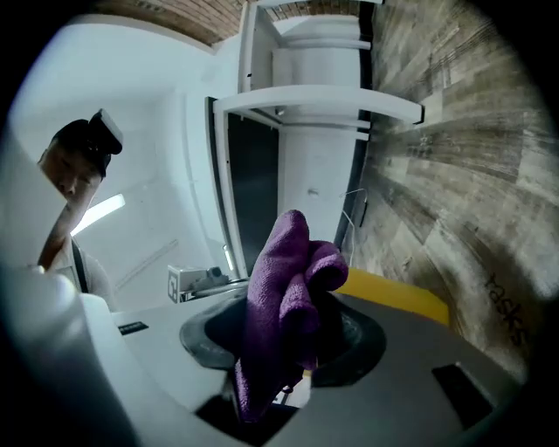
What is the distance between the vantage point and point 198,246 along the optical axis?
2379 millimetres

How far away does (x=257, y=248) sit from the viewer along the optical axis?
1071mm

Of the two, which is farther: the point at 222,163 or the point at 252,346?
the point at 222,163

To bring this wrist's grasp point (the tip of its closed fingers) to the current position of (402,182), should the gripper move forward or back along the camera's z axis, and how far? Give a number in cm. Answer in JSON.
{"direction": "forward", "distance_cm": 25.1}

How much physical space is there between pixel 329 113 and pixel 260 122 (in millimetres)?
557

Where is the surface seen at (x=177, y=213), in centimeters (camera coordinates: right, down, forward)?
(-202.9, -22.7, 214.1)

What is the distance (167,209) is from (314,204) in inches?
113.98

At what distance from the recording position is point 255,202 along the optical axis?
0.892 m

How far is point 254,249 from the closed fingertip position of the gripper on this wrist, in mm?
964

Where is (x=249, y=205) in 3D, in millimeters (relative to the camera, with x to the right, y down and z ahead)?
(-218, -127, 831)

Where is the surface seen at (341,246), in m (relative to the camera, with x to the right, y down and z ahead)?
(0.608, 0.225, 1.311)

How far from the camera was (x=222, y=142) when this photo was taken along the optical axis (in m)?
0.454

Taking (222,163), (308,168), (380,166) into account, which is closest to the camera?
(222,163)

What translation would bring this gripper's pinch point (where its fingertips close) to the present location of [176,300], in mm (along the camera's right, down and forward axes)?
(-151, 60, 42)

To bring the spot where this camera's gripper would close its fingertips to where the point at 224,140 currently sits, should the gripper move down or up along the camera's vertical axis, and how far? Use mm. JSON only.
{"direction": "up", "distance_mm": 390}

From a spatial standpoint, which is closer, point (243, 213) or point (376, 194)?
point (376, 194)

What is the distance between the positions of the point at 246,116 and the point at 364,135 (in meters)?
0.824

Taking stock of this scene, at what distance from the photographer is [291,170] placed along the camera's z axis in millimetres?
1141

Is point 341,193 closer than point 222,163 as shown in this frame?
No

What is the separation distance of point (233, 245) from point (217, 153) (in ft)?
1.611

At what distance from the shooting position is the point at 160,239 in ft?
7.425

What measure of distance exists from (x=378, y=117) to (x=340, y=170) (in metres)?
0.497

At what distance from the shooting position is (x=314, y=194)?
117.9 cm

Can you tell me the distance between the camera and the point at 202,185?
1.630 meters

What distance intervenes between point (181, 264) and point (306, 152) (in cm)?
379.0

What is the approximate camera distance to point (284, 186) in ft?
4.045

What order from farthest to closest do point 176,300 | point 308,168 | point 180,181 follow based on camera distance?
point 180,181 > point 308,168 > point 176,300
